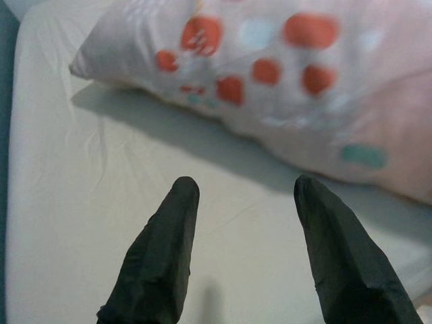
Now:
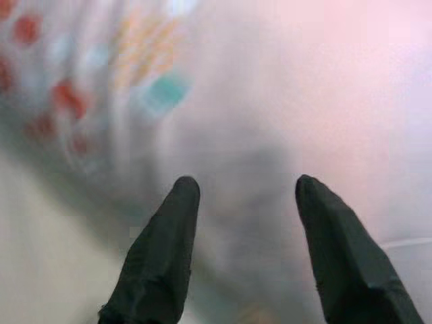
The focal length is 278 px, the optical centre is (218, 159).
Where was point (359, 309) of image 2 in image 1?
on the gripper
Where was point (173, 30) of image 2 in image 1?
out of view
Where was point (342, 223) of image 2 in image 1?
on the gripper
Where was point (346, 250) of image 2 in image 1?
on the gripper
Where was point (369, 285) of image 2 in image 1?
on the gripper
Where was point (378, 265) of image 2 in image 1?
on the gripper
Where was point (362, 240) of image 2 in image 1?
on the gripper
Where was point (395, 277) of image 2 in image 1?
on the gripper
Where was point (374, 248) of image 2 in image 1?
on the gripper
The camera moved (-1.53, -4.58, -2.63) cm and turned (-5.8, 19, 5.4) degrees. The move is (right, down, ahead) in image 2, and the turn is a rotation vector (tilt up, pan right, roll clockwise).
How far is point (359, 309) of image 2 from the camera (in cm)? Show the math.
Same point in image 1: it moves with the camera, so can't triangulate
Depth ≈ 6.6 cm
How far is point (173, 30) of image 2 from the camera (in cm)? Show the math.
Same point in image 1: out of view, so can't triangulate
Depth ≈ 20.7 cm
